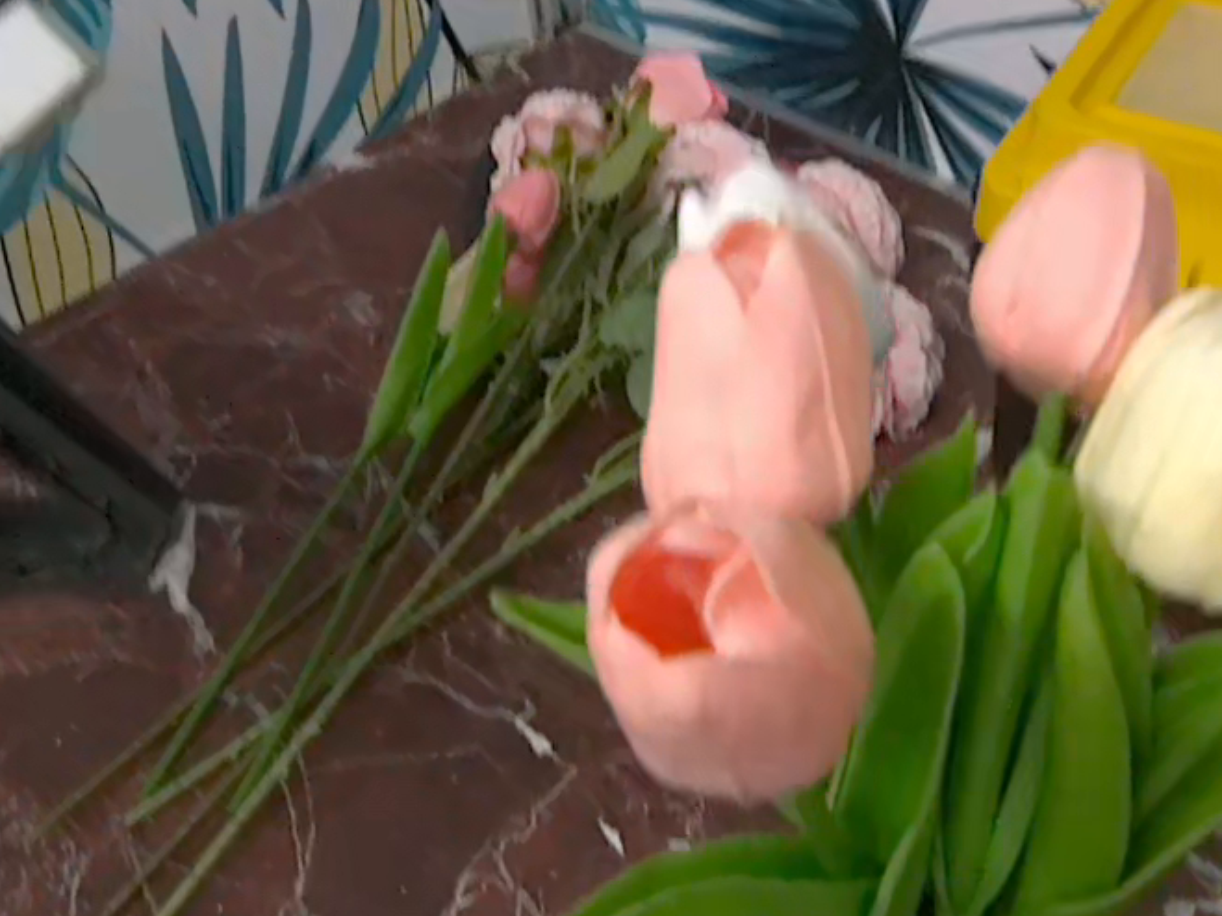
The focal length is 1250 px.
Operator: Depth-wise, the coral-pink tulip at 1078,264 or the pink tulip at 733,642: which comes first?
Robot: Between the coral-pink tulip at 1078,264 and the pink tulip at 733,642, the one that comes first in depth is the pink tulip.
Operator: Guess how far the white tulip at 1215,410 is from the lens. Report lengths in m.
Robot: Looking through the camera, the white tulip at 1215,410 is about 0.187 meters away.
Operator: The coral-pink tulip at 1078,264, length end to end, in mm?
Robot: Tip to tip, the coral-pink tulip at 1078,264 measures about 41 millimeters.
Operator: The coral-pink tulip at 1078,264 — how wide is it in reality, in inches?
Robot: From the image, the width of the coral-pink tulip at 1078,264 is estimated at 1.1 inches.
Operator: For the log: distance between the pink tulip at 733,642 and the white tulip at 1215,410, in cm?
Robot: The distance of the pink tulip at 733,642 from the white tulip at 1215,410 is about 9.1 centimeters.
